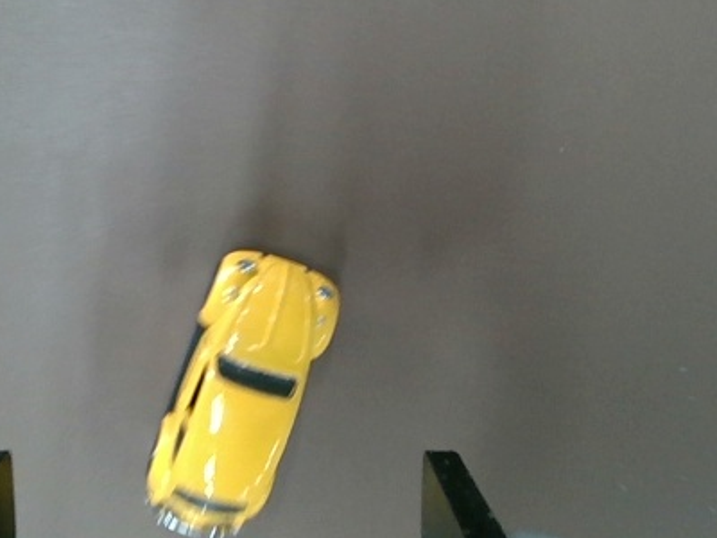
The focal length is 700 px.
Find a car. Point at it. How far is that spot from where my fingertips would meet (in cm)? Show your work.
Where the fingertips would meet: at (220, 466), depth ≈ 16.4 cm
Car: at (241, 390), depth ≈ 23.7 cm
Ahead = object depth - fingertip depth = 23.7 - 16.4 = 7.3 cm
Right of the fingertips ≈ 0.3 cm
Down from the fingertips ≈ 0.2 cm
Straight-line distance = sqrt(ahead^2 + right^2 + down^2) = sqrt(7.3^2 + 0.3^2 + 0.2^2) = 7.3 cm
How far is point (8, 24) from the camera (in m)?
0.245
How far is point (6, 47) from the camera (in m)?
0.246
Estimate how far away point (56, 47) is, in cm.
24.8
